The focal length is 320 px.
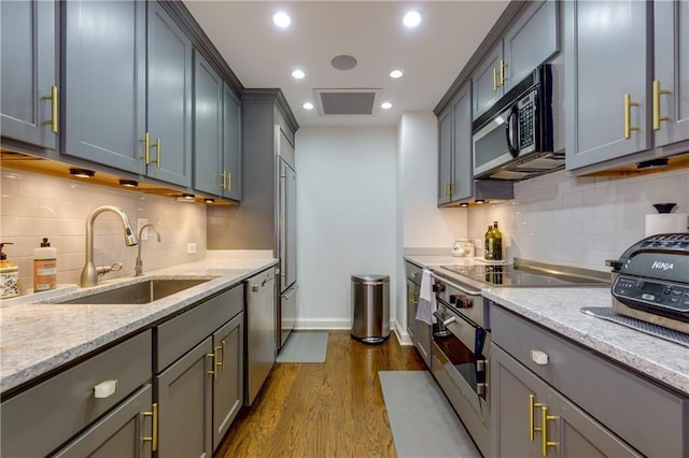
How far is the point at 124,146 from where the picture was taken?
1399 mm

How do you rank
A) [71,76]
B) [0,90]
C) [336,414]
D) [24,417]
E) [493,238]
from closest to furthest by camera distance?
[24,417] → [0,90] → [71,76] → [336,414] → [493,238]

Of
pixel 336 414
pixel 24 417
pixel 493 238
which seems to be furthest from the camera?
pixel 493 238

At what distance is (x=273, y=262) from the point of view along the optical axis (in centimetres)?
269

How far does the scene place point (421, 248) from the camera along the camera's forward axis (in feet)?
11.0

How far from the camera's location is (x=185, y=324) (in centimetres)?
128

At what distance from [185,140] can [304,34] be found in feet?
3.31

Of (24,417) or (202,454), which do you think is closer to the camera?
(24,417)

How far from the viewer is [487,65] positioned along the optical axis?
220 centimetres

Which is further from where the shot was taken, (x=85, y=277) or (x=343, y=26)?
(x=343, y=26)

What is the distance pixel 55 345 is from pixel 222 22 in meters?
1.96

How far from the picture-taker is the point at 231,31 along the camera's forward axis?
2043mm

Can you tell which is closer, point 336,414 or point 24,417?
point 24,417

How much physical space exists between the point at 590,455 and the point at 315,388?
1880mm

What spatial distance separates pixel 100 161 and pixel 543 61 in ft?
6.79

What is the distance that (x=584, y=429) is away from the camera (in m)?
0.86

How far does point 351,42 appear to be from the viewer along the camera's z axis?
2.14m

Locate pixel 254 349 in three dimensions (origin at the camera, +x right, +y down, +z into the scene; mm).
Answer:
(-601, 810, 2135)

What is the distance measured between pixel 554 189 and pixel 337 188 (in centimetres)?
232

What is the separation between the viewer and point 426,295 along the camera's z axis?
2.31m

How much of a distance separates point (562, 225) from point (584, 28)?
107 cm

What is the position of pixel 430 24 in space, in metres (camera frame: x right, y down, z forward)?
(0.52, -1.25, 1.95)

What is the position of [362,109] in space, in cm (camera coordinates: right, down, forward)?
(18, -121, 323)
